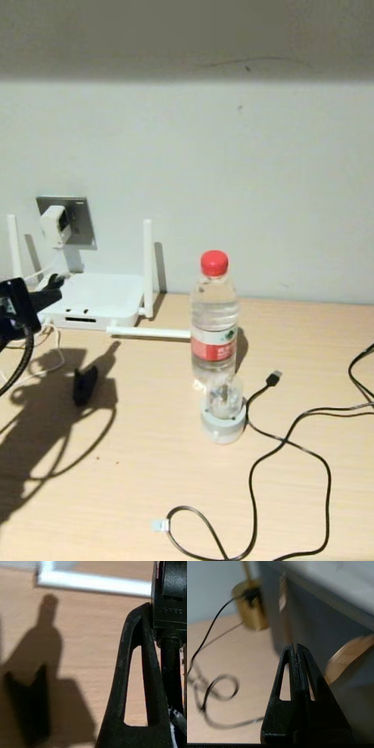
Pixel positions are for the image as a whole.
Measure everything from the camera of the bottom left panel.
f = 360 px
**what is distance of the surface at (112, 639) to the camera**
33.6 centimeters

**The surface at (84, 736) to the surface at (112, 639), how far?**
9.2 centimeters

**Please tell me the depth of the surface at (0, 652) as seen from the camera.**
29.9 centimeters

